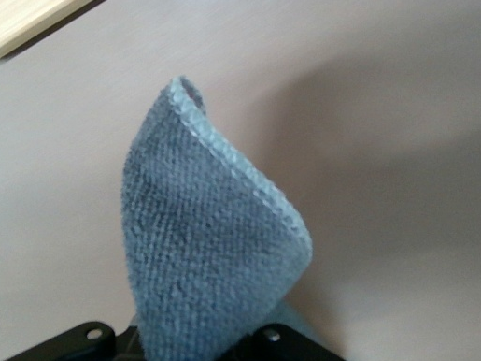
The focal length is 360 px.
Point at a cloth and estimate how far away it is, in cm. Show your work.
Location: (219, 242)
Edge pixels: (123, 174), (252, 330)
Span in pixels = sqrt((252 - 123)^2 + (330 - 174)^2) = 202 px
Actual span ≈ 5.3 cm
Depth = focal length * actual span / span in pixels = 360 * 5.3 / 202 = 9.4 cm
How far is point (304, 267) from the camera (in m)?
0.10
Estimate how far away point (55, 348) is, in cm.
10.3
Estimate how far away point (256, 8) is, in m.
0.17
